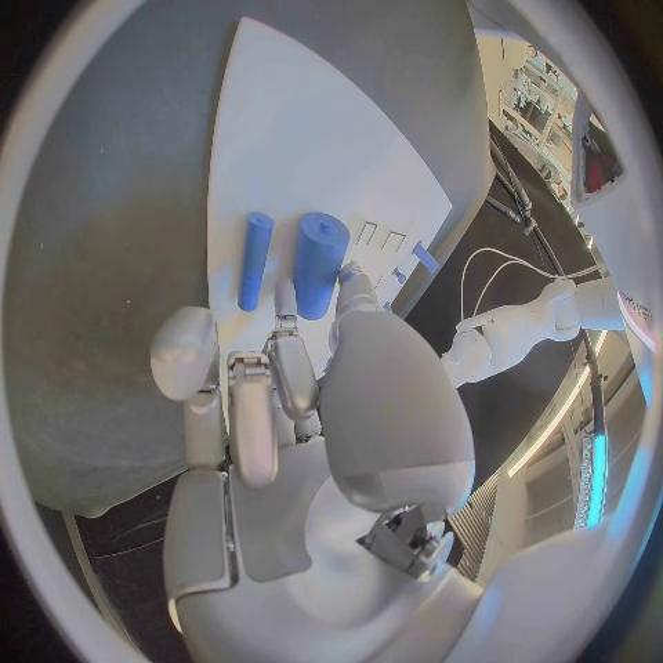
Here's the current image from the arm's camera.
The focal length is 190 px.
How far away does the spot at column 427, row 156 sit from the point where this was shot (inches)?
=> 5.8 in.
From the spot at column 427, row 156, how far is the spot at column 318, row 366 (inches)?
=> 12.3 in.
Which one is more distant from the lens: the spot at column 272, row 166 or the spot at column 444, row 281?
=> The spot at column 444, row 281.
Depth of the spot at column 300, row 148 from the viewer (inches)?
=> 3.1 in.
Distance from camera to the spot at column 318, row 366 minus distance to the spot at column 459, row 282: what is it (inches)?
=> -10.8 in.
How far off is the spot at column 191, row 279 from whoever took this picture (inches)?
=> 3.6 in.
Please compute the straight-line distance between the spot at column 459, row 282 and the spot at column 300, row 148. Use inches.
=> 30.8 in.
